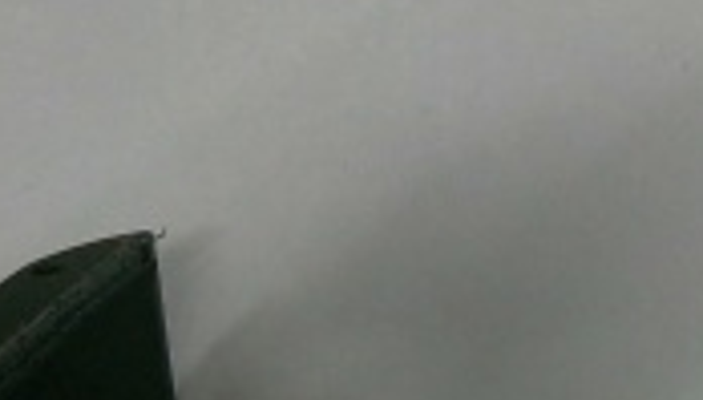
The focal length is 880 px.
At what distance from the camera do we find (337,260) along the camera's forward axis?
128mm

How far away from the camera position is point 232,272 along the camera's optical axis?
126mm

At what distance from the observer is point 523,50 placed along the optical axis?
137 mm

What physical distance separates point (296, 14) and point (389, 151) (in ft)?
0.101

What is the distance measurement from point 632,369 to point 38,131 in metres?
0.097

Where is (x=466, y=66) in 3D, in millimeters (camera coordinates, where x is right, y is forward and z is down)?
(18, 138, -21)

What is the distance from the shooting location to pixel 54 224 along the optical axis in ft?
0.414

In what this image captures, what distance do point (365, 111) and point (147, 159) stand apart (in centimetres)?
3.4

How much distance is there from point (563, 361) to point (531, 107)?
40 mm

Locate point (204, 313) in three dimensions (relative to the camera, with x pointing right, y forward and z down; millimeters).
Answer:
(-19, 120, 15)

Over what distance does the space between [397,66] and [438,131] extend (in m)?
0.014

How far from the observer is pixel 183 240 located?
0.126 m

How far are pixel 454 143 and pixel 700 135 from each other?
3.7cm

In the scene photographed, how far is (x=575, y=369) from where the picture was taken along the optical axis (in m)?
0.115

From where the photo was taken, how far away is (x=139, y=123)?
144 mm

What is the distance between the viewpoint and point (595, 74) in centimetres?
13.3

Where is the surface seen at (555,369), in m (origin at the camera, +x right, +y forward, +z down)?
(0.027, 0.115, 0.023)

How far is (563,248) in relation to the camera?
122 millimetres
